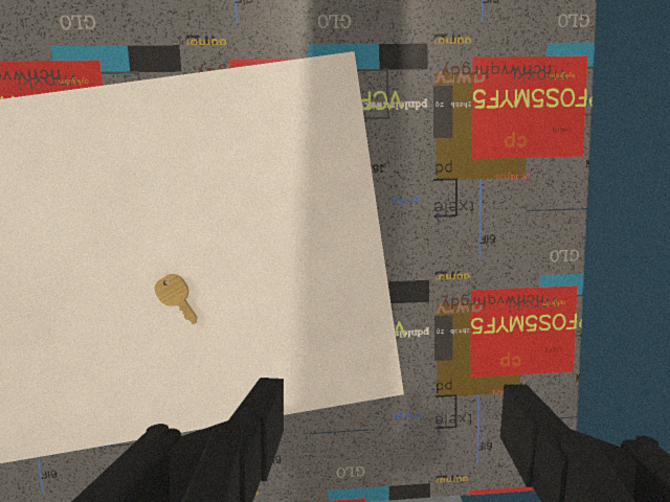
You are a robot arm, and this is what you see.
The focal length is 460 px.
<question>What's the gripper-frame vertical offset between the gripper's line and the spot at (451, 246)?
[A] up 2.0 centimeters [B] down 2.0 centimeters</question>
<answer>[A] up 2.0 centimeters</answer>
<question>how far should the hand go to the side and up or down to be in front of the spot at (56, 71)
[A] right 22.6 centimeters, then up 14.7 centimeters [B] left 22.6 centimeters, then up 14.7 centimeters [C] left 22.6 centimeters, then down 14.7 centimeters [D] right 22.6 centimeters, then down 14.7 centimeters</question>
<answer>[B] left 22.6 centimeters, then up 14.7 centimeters</answer>
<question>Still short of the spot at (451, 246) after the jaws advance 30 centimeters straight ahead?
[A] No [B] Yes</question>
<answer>[A] No</answer>
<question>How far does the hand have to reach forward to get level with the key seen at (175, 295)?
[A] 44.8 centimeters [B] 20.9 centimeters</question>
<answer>[B] 20.9 centimeters</answer>
